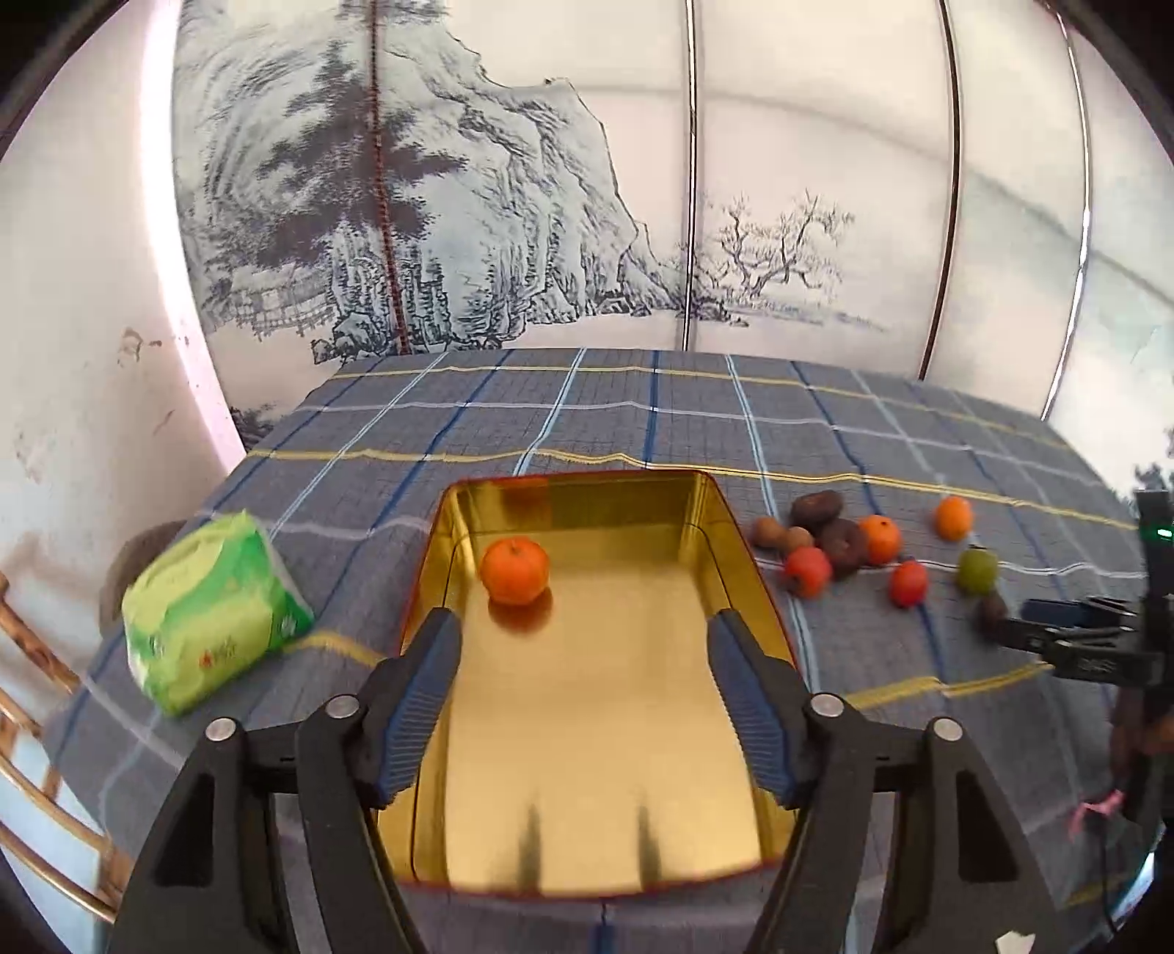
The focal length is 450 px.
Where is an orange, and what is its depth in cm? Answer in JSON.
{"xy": [516, 571], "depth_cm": 25.0}
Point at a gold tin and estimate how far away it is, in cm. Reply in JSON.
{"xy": [595, 705], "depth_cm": 21.6}
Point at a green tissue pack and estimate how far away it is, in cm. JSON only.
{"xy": [210, 613], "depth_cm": 19.0}
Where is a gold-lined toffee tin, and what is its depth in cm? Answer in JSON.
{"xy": [742, 558], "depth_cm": 24.2}
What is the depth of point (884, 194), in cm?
50.3
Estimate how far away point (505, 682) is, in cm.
22.6
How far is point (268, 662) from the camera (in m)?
0.220
